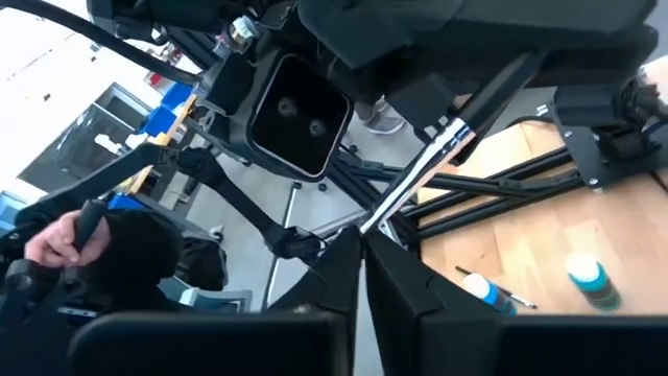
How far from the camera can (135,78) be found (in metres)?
4.83

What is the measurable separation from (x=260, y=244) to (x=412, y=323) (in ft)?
9.81

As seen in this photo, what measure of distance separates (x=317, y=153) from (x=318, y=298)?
96 millimetres

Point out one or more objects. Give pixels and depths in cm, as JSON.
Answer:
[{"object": "black handle", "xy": [501, 89], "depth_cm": 8.9}, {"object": "silver ferrule", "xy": [419, 171], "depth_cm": 9.8}]

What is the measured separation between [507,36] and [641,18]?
24 millimetres

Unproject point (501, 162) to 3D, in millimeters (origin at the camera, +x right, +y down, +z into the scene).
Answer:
(322, -44, 643)

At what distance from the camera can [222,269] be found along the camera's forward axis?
1.72 m

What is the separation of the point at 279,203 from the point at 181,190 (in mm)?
1384

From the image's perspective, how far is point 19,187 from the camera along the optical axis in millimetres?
3845

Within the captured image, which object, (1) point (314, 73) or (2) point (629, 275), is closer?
(1) point (314, 73)

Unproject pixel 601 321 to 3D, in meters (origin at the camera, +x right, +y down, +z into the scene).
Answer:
(0.028, 0.014, 0.035)

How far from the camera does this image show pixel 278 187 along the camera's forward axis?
11.065 ft

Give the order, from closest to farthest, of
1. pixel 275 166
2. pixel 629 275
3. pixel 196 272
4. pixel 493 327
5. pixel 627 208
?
1. pixel 493 327
2. pixel 275 166
3. pixel 629 275
4. pixel 627 208
5. pixel 196 272

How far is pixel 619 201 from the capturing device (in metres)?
0.47

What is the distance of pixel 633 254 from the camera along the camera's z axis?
42.3 cm

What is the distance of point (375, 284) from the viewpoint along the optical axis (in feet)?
0.30

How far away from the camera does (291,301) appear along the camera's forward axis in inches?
2.43

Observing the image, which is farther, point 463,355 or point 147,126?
point 147,126
